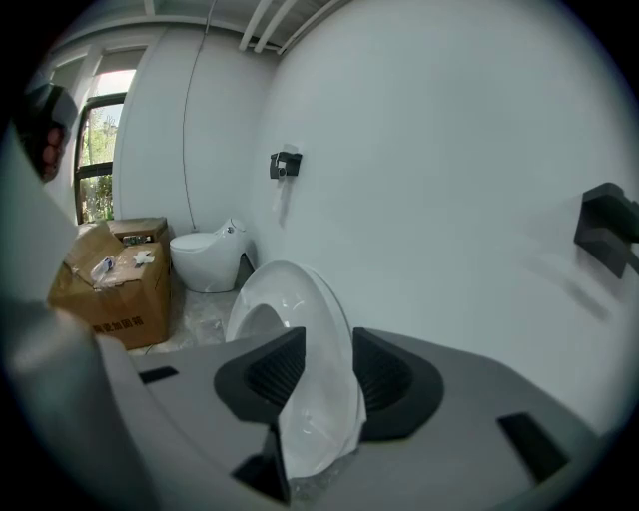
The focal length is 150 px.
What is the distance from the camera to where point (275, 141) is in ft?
2.950

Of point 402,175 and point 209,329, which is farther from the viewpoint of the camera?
point 209,329

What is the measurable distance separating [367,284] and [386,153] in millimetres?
384

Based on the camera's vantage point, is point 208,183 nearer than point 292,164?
No

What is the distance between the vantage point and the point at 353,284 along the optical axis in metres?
0.480

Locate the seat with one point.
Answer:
(321, 344)

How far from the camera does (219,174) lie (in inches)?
49.34

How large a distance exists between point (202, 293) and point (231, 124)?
1.661 metres

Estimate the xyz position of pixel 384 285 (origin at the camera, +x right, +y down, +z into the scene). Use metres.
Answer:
(0.172, 0.089, 0.394)

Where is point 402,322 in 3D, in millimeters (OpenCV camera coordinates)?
(213, 184, 351)

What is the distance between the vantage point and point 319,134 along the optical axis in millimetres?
549

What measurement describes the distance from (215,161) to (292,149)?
115.8cm

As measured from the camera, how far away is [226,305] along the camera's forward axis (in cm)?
106.0

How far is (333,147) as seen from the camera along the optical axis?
19.68 inches

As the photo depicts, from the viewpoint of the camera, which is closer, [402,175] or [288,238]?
[402,175]

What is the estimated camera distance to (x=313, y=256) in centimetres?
64.5

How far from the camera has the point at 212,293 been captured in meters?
1.122

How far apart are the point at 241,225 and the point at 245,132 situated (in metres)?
1.027
